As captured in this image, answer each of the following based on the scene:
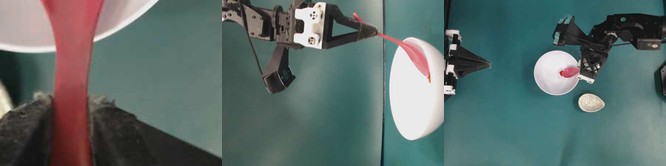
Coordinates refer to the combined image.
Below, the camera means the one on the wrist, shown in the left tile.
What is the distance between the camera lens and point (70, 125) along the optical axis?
5.69 inches

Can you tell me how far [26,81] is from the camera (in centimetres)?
29.2

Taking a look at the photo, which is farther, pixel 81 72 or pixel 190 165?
pixel 81 72

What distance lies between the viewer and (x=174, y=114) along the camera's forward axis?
286 mm

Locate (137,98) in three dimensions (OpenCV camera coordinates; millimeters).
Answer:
(15, 9, 286)

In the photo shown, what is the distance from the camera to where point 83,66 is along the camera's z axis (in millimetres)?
155

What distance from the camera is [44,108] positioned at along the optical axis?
0.137 meters

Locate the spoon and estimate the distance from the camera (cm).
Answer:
(70, 51), 15.8 cm

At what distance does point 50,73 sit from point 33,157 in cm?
18.1

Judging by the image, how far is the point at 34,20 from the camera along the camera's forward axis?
0.217 meters

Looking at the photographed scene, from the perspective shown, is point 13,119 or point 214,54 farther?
point 214,54

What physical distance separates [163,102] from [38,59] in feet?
0.258

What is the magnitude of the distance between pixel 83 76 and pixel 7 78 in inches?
5.88

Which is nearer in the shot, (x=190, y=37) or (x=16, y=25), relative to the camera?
(x=16, y=25)

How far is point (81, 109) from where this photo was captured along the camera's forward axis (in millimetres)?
146

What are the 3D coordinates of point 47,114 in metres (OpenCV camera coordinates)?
(-0.018, 0.009, 0.133)

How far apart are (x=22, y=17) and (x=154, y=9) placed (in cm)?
7.8

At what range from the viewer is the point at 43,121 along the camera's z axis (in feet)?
0.411
